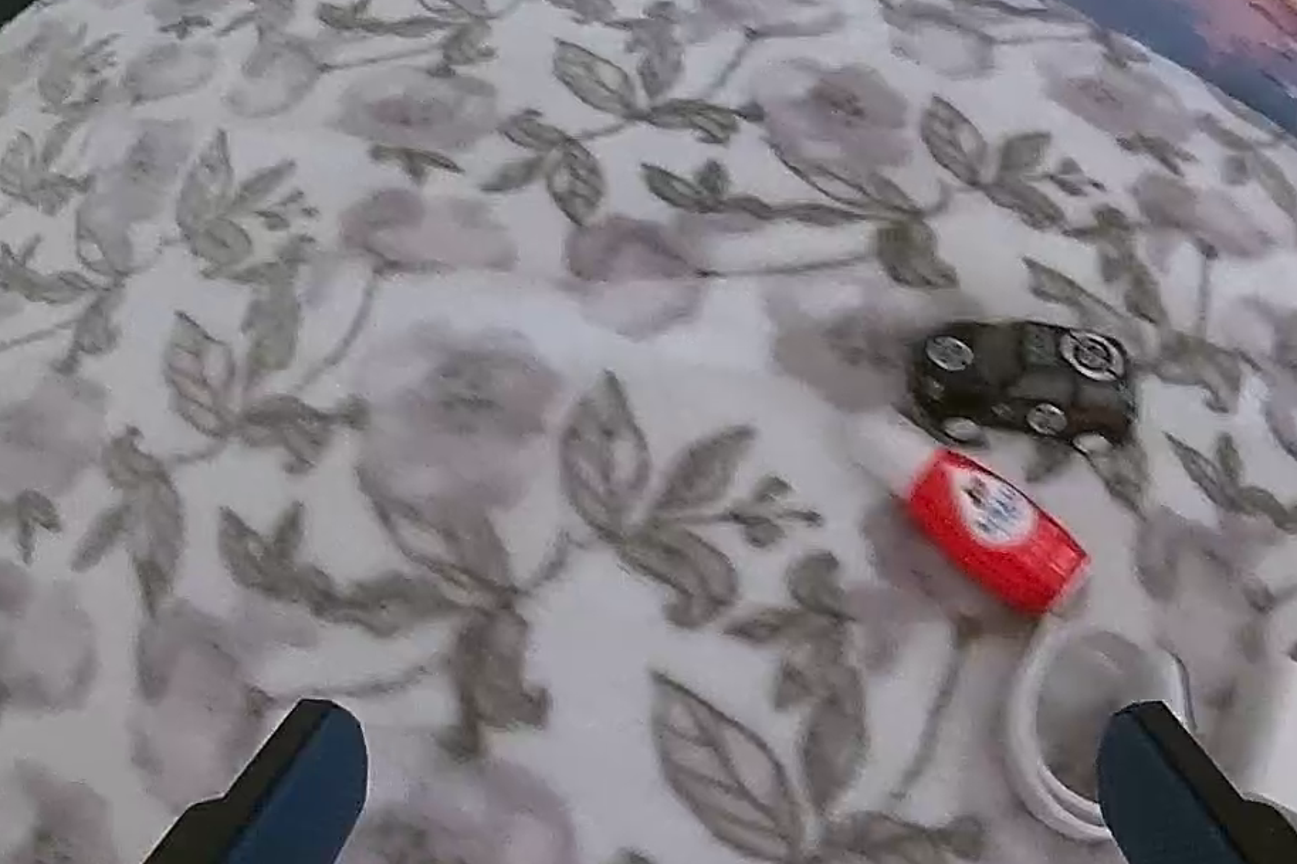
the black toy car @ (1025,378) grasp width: 33 mm.
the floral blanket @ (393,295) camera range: 272 mm.
